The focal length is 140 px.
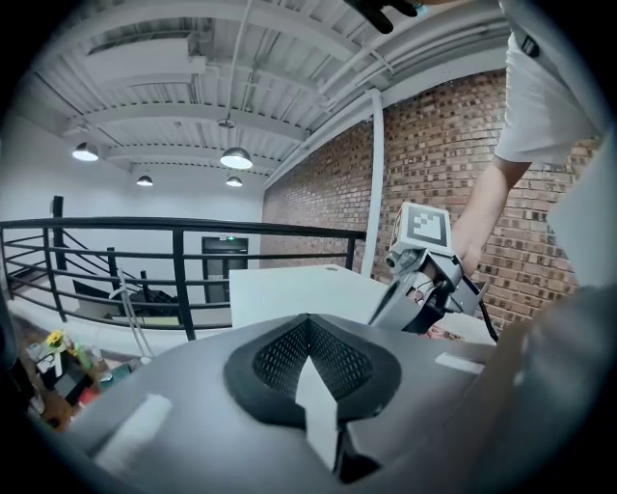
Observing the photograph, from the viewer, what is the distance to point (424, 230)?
139 millimetres

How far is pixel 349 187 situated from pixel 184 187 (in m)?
5.15

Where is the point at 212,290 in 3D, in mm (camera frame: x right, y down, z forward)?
(-4029, 1968, 5288)

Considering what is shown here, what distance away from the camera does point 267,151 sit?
11.778 feet

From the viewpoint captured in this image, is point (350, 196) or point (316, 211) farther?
point (316, 211)

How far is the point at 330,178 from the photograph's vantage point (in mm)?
1977

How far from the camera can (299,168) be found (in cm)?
288.9

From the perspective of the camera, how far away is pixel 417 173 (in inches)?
37.61

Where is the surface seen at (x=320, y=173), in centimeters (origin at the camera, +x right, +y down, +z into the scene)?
(17.8, -113.0, 220.2)

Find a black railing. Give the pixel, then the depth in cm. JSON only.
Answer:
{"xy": [174, 260], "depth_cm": 69.4}

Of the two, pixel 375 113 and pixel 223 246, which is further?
pixel 223 246

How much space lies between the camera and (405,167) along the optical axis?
41.20 inches

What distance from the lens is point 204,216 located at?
4252 millimetres

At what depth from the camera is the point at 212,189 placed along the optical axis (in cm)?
422.3

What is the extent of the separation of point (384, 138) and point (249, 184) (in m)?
4.71

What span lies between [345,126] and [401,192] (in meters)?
1.30

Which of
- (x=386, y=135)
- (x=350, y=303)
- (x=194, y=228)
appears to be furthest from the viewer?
(x=386, y=135)

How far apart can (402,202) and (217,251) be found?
239.18 inches
